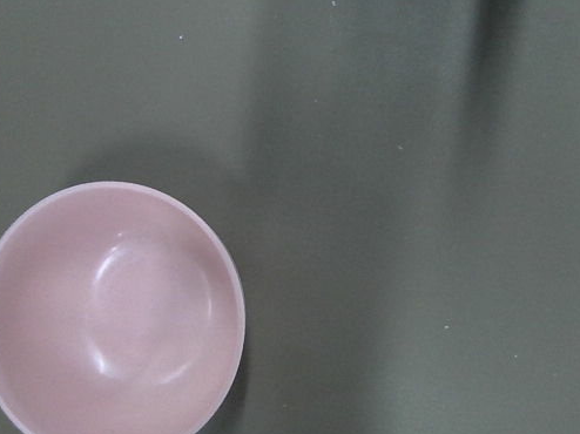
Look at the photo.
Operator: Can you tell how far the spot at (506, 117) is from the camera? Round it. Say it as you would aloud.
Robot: eleven inches
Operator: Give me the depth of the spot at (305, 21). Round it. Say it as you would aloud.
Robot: twelve inches
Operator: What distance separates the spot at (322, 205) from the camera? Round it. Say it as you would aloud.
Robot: twelve inches
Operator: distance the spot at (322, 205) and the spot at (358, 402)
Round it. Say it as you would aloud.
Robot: four inches
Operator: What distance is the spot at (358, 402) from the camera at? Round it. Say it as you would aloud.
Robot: twelve inches
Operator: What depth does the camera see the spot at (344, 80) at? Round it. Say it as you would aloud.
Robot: twelve inches
